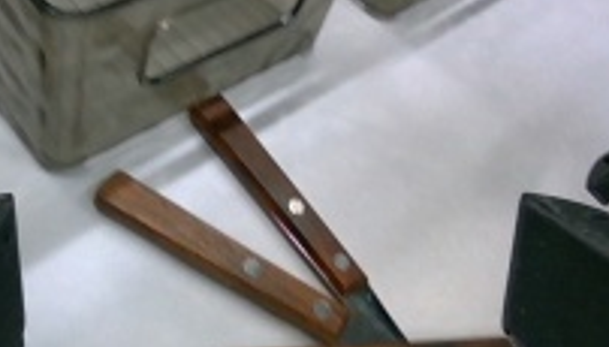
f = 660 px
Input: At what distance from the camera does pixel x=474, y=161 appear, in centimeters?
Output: around 30.8 cm
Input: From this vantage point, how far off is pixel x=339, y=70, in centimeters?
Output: around 31.8 cm
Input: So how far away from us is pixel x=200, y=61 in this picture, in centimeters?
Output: around 24.5 cm
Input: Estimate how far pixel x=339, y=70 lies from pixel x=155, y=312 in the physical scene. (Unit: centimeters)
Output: around 15.5 cm
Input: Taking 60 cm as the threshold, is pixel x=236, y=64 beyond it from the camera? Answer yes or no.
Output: no
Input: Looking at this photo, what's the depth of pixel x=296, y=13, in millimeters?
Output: around 278 mm
